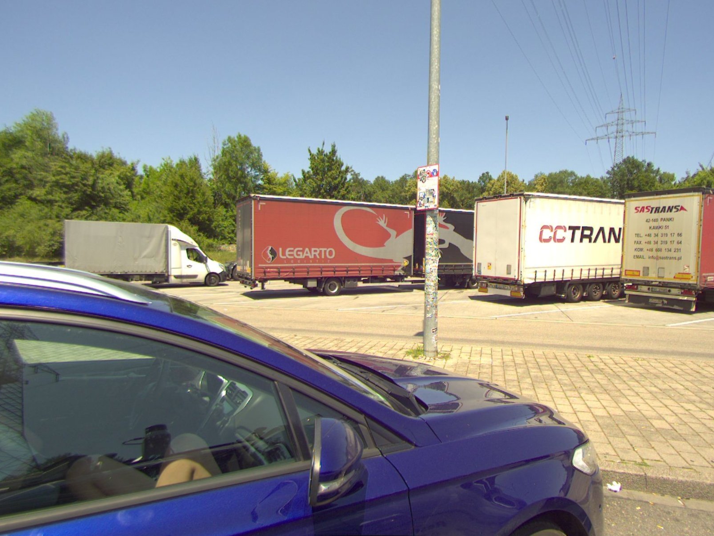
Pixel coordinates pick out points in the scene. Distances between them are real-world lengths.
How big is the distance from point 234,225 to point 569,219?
45.6 ft

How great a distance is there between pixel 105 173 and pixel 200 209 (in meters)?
9.95

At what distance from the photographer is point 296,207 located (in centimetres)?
1829

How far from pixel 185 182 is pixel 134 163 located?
13.6m

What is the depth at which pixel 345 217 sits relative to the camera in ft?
63.5

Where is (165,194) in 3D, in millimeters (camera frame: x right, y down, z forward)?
(-16283, -5984, 38111)

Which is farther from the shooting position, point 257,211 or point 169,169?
point 169,169

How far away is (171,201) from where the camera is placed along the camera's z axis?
37.1m

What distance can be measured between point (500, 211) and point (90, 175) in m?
34.2

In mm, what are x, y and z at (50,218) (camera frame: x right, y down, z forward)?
(-19865, -3101, 29344)

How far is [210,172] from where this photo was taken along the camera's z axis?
47.9 m

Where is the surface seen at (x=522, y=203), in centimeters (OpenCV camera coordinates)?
(594, -220, 1556)

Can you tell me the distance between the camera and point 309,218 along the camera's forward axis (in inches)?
732

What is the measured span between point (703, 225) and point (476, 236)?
744 centimetres

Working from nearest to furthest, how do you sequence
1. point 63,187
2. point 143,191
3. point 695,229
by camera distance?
point 695,229, point 63,187, point 143,191

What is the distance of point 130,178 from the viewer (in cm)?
4571

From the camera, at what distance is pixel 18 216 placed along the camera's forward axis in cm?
3612

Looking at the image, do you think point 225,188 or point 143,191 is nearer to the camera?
point 225,188

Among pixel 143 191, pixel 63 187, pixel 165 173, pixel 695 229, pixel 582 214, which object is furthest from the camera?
pixel 143 191

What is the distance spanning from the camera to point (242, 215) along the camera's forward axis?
18153 mm

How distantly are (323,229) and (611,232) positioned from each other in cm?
1210

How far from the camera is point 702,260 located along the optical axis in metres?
14.2
